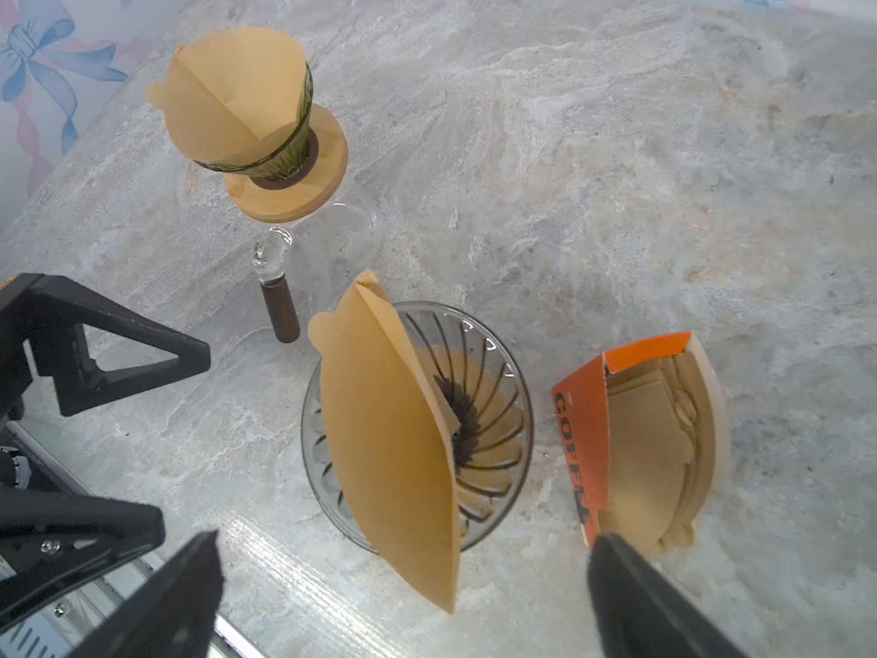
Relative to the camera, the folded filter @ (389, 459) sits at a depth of 16.4 cm.
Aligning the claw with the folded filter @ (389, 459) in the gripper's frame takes 0.5 cm left and 3.3 cm down.
